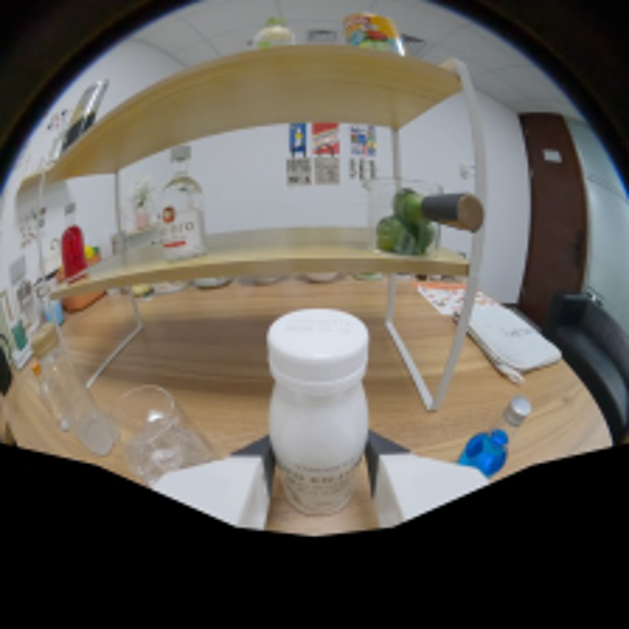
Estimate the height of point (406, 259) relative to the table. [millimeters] ~162 millimetres.
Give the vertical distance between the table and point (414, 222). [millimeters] ~188 millimetres.
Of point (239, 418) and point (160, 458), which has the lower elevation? Point (239, 418).
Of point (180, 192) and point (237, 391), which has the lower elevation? Point (237, 391).
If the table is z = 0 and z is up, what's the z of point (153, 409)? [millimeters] ~59 millimetres.
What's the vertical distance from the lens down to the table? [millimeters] ~200 millimetres.
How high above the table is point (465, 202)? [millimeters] ~205 millimetres.
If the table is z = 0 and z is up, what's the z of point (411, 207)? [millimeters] ~198 millimetres.
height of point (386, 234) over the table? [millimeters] ~177 millimetres.
